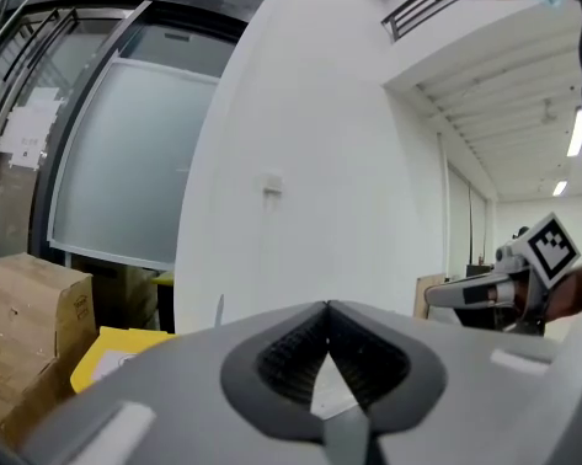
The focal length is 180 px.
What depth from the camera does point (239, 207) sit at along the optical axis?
31.26 inches

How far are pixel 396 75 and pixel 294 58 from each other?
2.919ft

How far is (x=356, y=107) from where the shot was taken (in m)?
1.06

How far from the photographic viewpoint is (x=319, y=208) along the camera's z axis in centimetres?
95.7

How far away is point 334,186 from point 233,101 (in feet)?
2.24

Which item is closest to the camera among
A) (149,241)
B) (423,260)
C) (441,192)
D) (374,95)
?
(149,241)

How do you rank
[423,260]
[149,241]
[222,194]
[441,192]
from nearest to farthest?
[222,194], [149,241], [423,260], [441,192]

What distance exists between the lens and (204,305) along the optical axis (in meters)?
0.73

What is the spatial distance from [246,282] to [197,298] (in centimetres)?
21.2

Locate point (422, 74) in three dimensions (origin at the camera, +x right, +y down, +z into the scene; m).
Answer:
(1.013, -1.264, 0.936)

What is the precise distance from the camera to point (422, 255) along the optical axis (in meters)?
1.43

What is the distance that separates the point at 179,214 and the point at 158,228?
0.14m

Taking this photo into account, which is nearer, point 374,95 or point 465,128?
point 374,95

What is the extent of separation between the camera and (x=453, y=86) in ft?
3.58

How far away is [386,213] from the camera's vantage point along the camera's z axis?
46.95 inches

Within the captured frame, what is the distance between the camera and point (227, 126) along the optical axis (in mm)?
750

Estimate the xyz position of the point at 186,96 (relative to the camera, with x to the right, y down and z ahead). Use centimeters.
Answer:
(-69.4, -82.9, 94.1)

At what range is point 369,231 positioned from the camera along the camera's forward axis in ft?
3.67

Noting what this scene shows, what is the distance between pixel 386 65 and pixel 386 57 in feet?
0.35

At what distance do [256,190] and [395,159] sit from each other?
3.714 feet

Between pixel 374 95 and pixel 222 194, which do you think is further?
pixel 374 95

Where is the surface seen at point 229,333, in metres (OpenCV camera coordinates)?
(-0.028, 0.046, 0.079)

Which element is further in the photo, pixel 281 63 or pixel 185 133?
pixel 185 133
